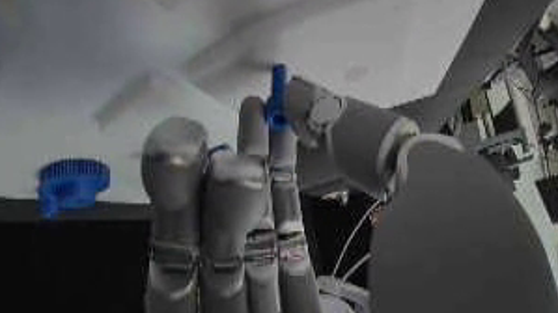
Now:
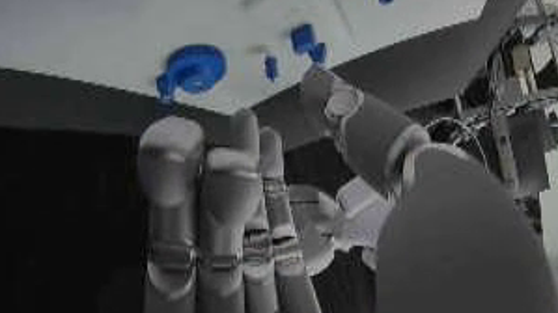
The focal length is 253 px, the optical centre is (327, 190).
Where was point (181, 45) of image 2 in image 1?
[48, 165]
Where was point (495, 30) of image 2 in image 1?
[454, 101]
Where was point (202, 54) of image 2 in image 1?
[76, 173]
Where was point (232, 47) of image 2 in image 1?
[109, 160]
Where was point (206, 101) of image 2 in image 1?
[108, 198]
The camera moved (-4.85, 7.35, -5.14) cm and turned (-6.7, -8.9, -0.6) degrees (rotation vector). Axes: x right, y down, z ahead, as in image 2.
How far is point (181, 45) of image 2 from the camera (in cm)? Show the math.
Match in image 1: (48, 165)
Lens distortion: too large to triangulate
Depth by eye ≈ 19.1 cm
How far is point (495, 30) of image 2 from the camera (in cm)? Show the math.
Match in image 1: (454, 101)
Lens distortion: too large to triangulate
Depth by eye ≈ 30.5 cm
